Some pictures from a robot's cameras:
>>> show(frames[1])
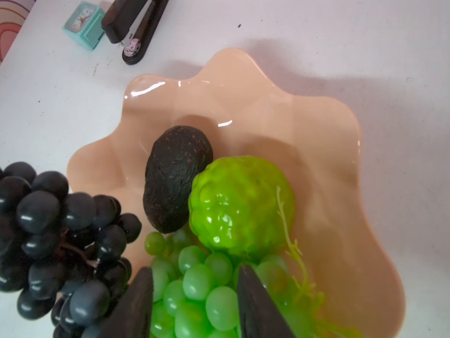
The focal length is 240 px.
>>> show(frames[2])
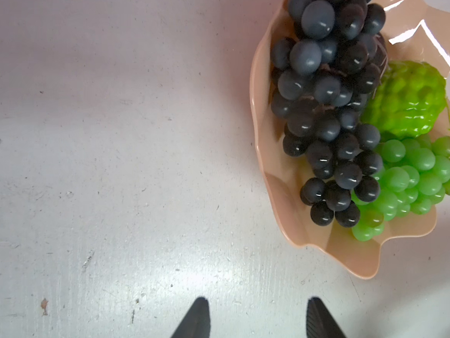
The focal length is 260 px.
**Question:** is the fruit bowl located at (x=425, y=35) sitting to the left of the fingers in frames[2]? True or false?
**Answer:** false

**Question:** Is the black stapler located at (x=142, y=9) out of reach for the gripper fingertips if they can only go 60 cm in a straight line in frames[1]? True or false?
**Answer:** false

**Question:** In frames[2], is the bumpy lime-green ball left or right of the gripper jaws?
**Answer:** right

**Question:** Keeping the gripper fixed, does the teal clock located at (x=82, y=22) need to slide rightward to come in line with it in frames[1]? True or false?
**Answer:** true

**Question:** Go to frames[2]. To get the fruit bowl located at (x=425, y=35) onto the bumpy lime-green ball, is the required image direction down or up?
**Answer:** down

